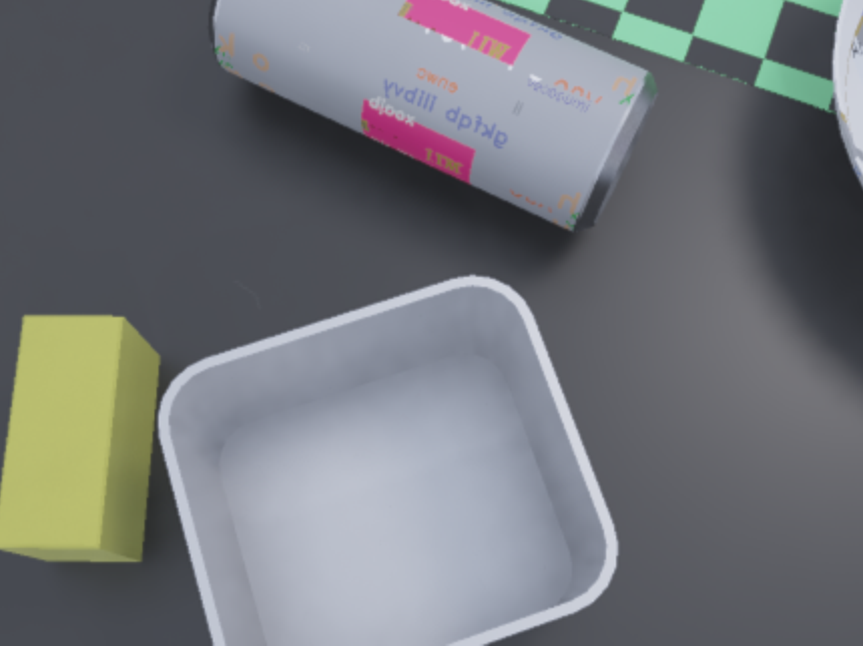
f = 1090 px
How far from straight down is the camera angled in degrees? 17 degrees.
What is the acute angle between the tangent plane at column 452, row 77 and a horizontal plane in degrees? 24 degrees.
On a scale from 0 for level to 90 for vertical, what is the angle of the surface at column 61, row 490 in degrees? 0 degrees.
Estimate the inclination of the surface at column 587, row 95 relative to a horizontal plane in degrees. 0 degrees.
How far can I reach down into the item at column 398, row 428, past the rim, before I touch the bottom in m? 0.07m.
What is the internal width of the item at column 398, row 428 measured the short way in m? 0.08m.
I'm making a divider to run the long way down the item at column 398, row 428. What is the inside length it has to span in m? 0.09m.
